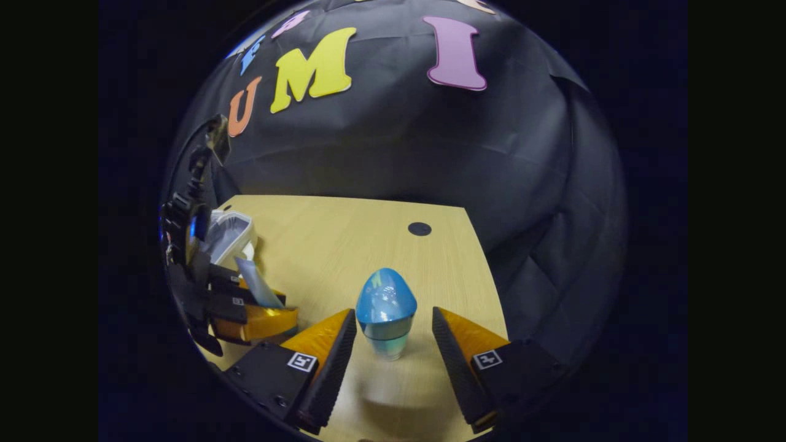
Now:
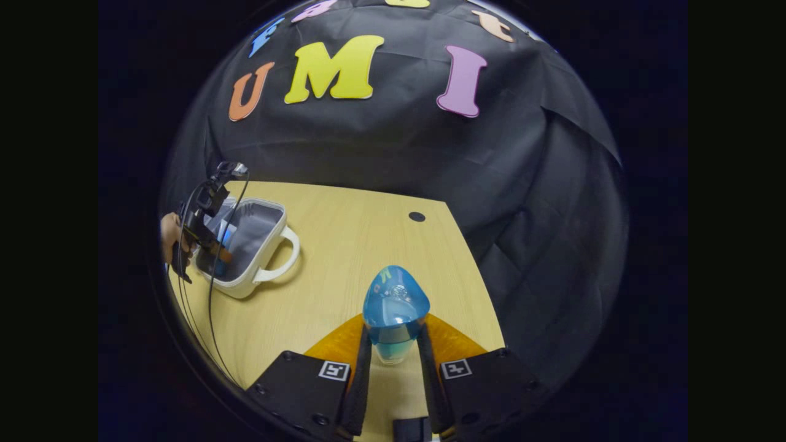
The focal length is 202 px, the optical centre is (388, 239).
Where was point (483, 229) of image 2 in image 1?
[517, 239]
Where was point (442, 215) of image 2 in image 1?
[456, 224]
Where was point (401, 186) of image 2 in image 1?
[406, 190]
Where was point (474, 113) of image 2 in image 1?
[481, 85]
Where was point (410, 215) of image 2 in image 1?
[411, 226]
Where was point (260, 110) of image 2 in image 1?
[253, 123]
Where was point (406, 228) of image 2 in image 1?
[399, 242]
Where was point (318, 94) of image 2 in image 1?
[298, 97]
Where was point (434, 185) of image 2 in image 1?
[452, 186]
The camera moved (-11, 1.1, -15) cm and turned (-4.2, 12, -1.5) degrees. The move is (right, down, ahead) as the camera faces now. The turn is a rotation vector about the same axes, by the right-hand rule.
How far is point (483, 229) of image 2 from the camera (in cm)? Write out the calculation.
Same point in image 1: (517, 239)
Lens distortion: too large to triangulate
Depth ≈ 83.3 cm
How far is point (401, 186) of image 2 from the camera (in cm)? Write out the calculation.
Same point in image 1: (406, 190)
Lens distortion: too large to triangulate
Depth ≈ 70.9 cm
